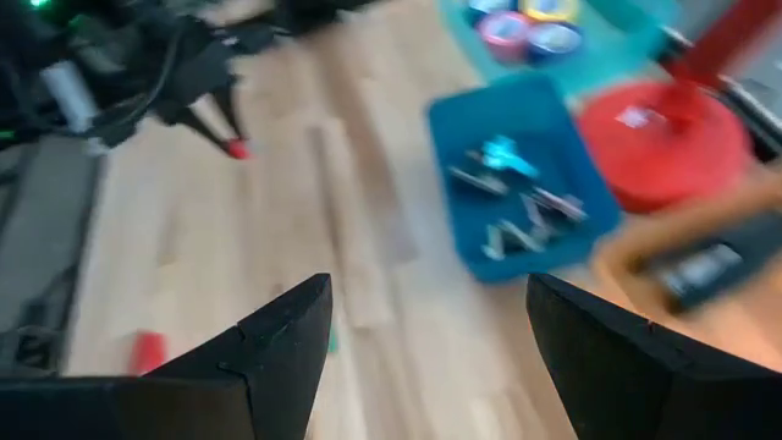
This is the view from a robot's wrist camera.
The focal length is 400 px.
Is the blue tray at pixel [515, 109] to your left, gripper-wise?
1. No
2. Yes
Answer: 1
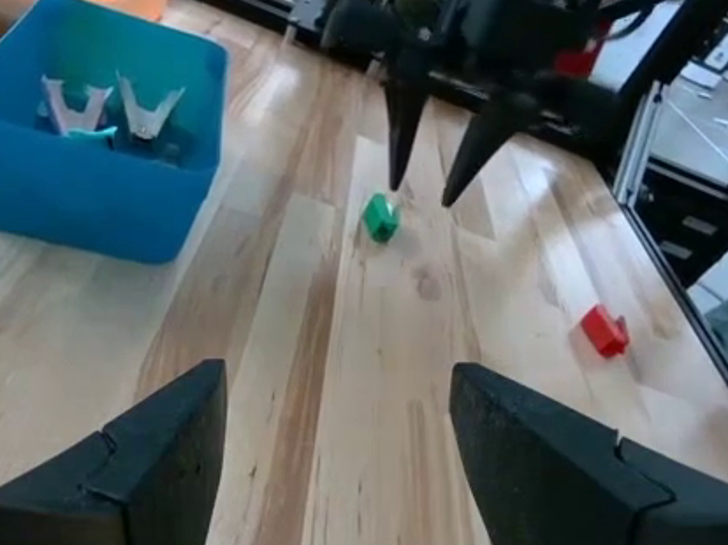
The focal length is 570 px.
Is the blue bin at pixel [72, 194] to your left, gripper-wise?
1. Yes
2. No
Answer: 1
